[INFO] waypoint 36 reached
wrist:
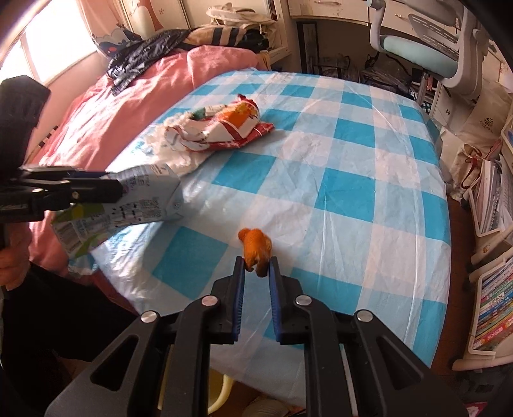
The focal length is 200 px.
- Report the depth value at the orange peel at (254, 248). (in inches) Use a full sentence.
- The orange peel at (254, 248) appears at a camera distance of 4.8 inches.
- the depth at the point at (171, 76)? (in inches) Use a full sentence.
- The point at (171, 76) appears at a camera distance of 16.1 inches.
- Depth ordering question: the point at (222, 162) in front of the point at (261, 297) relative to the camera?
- nope
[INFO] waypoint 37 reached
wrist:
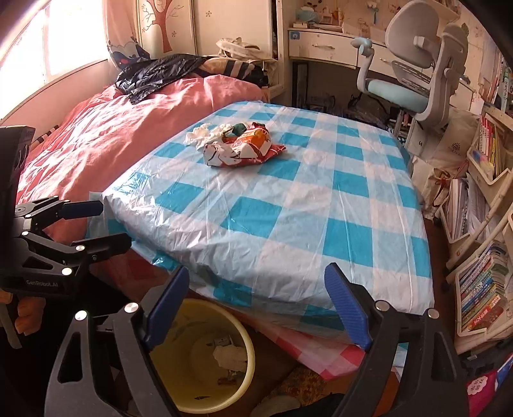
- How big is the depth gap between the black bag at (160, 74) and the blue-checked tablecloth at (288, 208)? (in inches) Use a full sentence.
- The black bag at (160, 74) is more remote from the camera than the blue-checked tablecloth at (288, 208) by 16.8 inches.
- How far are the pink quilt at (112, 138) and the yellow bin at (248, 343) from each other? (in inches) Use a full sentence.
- The real-world distance between the pink quilt at (112, 138) and the yellow bin at (248, 343) is approximately 19.7 inches.
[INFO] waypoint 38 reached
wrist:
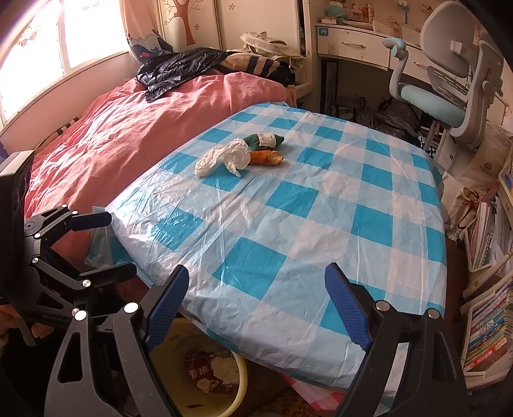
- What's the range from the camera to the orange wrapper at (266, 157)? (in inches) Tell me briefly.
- The depth of the orange wrapper at (266, 157) is 11.7 inches.
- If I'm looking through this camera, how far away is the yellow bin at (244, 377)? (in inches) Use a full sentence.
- Looking through the camera, the yellow bin at (244, 377) is about 9.4 inches away.
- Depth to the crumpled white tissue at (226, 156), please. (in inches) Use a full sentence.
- From where the picture was taken, the crumpled white tissue at (226, 156) is about 11.5 inches away.
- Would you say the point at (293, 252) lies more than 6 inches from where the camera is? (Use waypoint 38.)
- yep
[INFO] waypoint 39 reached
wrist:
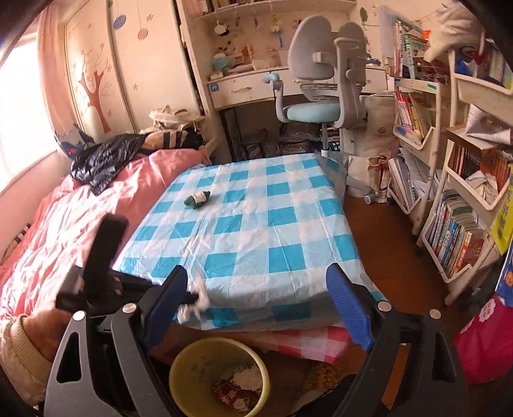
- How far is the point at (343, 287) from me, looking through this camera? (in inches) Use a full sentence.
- The distance between the lens and the point at (343, 287) is 3.5 inches.
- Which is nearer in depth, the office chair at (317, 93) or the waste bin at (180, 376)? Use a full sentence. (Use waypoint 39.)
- In the depth comparison of the office chair at (317, 93) and the waste bin at (180, 376), the closer one is the waste bin.
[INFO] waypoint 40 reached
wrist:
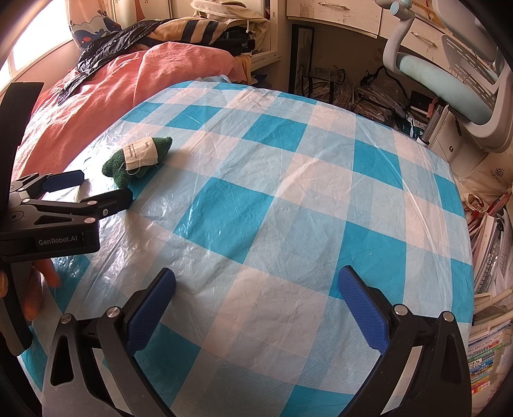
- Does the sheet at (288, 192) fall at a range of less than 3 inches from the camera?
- nope
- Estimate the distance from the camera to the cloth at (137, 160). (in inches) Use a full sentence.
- The distance from the camera to the cloth at (137, 160) is 5.5 inches.
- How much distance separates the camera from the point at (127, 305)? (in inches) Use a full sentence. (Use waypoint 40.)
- Measured from the camera, the point at (127, 305) is 2.7 inches away.
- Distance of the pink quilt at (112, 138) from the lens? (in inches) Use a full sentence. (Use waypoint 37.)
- The pink quilt at (112, 138) lies at roughly 13.4 inches from the camera.
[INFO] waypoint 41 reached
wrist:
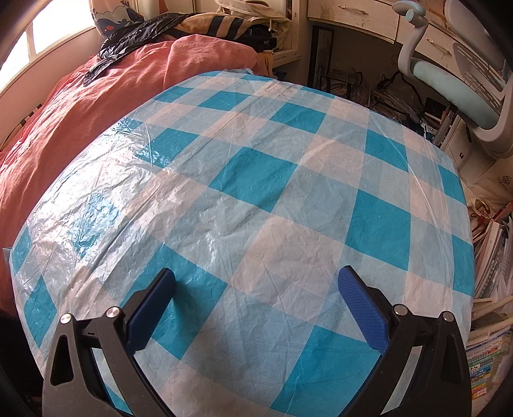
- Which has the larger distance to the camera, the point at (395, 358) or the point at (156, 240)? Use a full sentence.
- Out of the point at (395, 358) and the point at (156, 240), the one further from the camera is the point at (156, 240).
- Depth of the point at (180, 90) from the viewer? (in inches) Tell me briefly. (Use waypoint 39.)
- The point at (180, 90) is at a depth of 41.4 inches.
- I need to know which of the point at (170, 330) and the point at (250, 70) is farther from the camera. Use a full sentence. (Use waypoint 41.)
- Measured from the camera, the farther of the point at (170, 330) and the point at (250, 70) is the point at (250, 70).
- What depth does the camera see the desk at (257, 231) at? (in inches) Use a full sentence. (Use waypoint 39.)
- The desk at (257, 231) has a depth from the camera of 14.6 inches.
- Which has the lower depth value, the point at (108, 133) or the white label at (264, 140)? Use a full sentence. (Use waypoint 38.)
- Comparing the point at (108, 133) and the white label at (264, 140), the smaller distance from the camera belongs to the white label at (264, 140).
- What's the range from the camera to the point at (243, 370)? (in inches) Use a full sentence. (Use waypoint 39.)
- Along the camera's viewing axis, the point at (243, 370) is 17.6 inches out.
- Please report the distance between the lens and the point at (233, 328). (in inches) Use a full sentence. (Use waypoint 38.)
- The z-distance from the camera to the point at (233, 328) is 5.9 inches.
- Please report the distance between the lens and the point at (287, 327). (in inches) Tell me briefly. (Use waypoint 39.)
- The scene depth at the point at (287, 327) is 11.3 inches.
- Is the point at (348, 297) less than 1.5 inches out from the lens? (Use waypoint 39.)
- nope
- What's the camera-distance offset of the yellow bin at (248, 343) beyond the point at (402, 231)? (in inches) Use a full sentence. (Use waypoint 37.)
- The offset in depth of the yellow bin at (248, 343) relative to the point at (402, 231) is 3.0 inches.
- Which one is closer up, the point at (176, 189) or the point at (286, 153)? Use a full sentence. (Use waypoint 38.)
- When the point at (176, 189) and the point at (286, 153) are compared by distance to the camera, the closer is the point at (176, 189).
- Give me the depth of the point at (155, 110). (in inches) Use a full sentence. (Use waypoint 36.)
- The camera sees the point at (155, 110) at a depth of 14.1 inches.
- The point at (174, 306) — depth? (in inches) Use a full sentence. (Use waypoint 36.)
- The point at (174, 306) appears at a camera distance of 5.3 inches.
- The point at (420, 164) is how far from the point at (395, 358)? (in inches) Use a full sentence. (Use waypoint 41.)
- As the crow flies, the point at (395, 358) to the point at (420, 164) is 8.8 inches.
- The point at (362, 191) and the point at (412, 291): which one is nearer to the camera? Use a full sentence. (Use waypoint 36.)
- Between the point at (362, 191) and the point at (412, 291), the one that comes first in depth is the point at (412, 291).
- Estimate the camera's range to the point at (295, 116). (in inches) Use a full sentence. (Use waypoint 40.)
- Seen from the camera, the point at (295, 116) lies at a depth of 8.2 inches.
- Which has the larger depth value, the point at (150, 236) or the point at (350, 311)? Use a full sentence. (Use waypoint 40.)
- Between the point at (150, 236) and the point at (350, 311), the object deeper in the scene is the point at (150, 236).
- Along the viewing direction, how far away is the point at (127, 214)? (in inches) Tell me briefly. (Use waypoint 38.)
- The point at (127, 214) sits 9.8 inches from the camera.
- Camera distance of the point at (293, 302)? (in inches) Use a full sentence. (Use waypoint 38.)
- The range from the camera to the point at (293, 302) is 6.3 inches.
